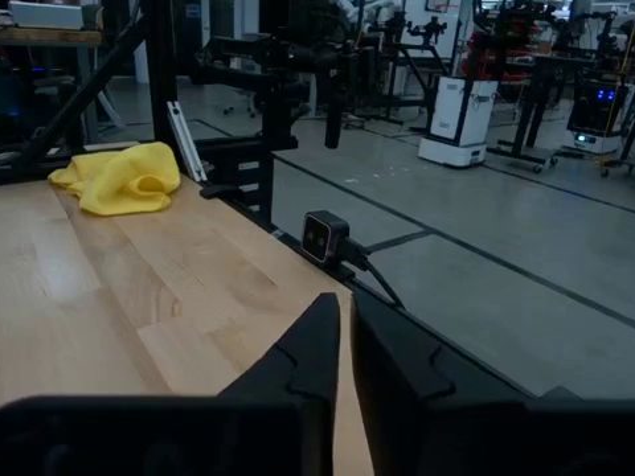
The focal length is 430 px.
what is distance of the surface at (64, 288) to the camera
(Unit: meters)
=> 0.390 meters.
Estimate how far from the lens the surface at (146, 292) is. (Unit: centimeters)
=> 39.7 centimeters.
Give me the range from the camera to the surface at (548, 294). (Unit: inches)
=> 86.0 inches.
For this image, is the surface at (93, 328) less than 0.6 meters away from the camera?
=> Yes.
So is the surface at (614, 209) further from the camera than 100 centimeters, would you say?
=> Yes.
